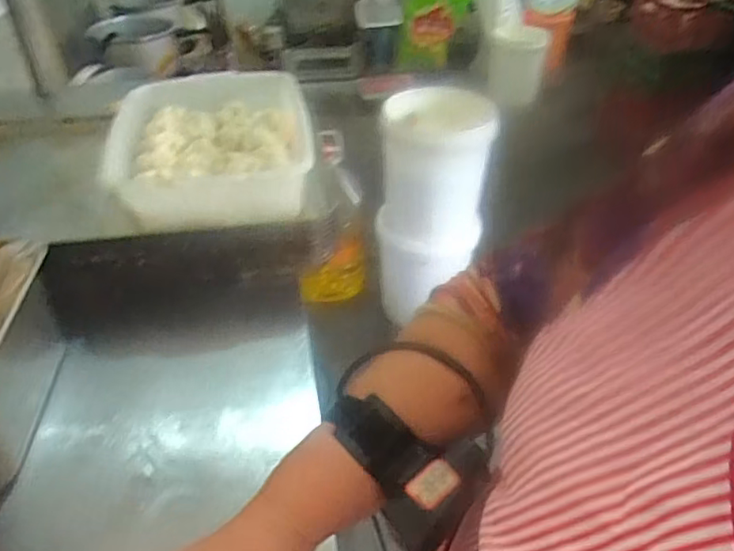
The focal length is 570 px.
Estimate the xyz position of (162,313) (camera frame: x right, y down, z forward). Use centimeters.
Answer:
(-29.2, 5.5, 81.5)

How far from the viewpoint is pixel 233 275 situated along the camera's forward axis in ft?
2.616

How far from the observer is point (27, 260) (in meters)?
0.584

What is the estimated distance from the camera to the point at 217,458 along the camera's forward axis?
0.725 m

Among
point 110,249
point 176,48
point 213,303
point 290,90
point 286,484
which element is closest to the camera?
point 286,484

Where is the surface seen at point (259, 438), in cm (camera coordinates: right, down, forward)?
(-13.8, 20.9, 73.0)

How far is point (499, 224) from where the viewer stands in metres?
1.357

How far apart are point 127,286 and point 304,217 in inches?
10.08

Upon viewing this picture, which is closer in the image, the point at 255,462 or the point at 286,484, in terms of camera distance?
the point at 286,484

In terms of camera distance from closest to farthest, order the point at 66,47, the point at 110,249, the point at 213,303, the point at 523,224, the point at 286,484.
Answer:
the point at 286,484
the point at 110,249
the point at 213,303
the point at 523,224
the point at 66,47

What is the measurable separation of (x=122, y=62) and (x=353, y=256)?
1.315 meters

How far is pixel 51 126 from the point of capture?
1017 mm

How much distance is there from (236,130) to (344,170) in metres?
0.876

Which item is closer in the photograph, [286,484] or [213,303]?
[286,484]

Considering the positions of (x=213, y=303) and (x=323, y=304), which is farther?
(x=323, y=304)

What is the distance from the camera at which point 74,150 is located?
1029 millimetres

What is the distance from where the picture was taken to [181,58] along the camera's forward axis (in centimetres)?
246.8

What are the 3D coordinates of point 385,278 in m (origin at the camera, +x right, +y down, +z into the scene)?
(0.066, 0.010, 2.024)

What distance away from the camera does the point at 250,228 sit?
73.6 centimetres

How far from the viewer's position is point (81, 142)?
1.026 m

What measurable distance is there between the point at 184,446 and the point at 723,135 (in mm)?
668

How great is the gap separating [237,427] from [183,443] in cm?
6.9

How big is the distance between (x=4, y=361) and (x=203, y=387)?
0.222m
